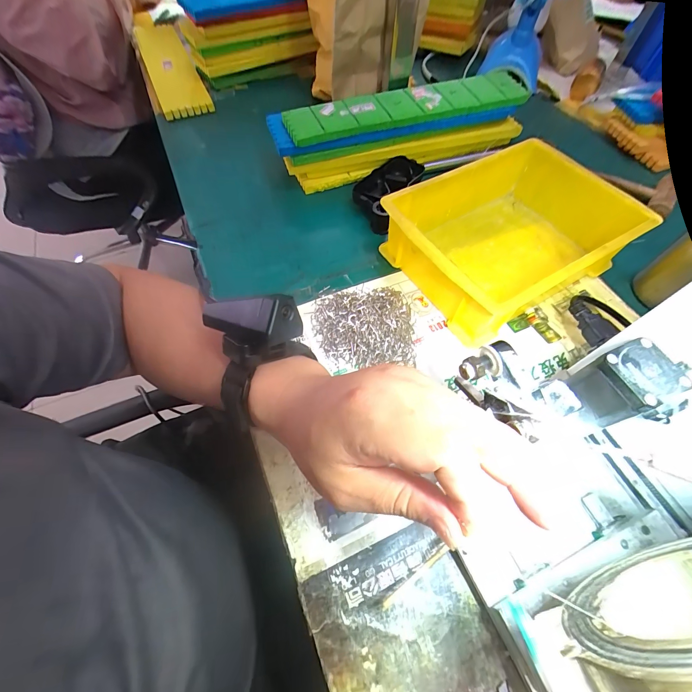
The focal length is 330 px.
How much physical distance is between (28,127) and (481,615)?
1.156 meters

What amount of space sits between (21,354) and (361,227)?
35.2 cm

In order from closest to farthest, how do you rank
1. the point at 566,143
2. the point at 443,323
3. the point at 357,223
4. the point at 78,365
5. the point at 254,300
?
the point at 254,300 → the point at 78,365 → the point at 443,323 → the point at 357,223 → the point at 566,143

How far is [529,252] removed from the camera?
0.405m

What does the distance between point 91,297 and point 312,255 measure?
0.229m

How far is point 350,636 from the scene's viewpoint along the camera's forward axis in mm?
227

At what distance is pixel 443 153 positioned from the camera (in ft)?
1.597

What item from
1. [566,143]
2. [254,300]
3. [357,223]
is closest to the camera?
[254,300]

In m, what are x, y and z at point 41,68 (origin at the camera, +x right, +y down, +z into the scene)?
(-0.664, -0.606, 0.711)

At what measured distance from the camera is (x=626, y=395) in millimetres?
208

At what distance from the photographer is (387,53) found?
44.7 centimetres

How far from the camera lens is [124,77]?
72.6cm

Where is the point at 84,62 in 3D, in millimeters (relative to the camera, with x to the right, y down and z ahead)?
(-505, -546, 627)

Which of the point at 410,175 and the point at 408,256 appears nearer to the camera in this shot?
the point at 408,256

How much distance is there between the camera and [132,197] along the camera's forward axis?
0.875 metres

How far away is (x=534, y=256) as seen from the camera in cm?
40.0

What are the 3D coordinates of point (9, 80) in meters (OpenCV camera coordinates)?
(-0.725, -0.572, 0.700)

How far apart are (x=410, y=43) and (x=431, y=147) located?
0.143 metres

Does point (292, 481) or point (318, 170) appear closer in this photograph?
point (292, 481)

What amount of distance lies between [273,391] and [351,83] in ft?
1.755

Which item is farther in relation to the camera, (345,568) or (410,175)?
(410,175)

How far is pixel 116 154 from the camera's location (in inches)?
32.65

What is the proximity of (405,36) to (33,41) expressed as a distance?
2.338ft
